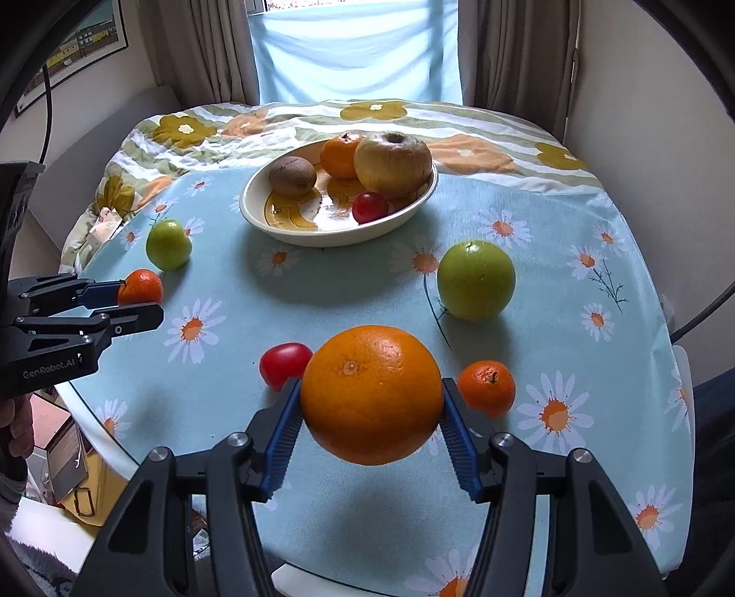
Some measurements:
[INFO] point-to-point distance the daisy tablecloth at column 322, row 294–point column 342, row 439: 0.142 metres
[INFO] the red tomato at column 284, row 365 camera range: 0.159 metres
[INFO] nearer of the small green fruit at column 168, row 244 and the big green apple at column 476, row 279: the big green apple
[INFO] 3D distance between the red tomato at column 284, row 365 and the small green fruit at column 168, row 244: 0.185 metres
[INFO] which farther point column 545, row 283 or point column 344, row 219: point column 344, row 219
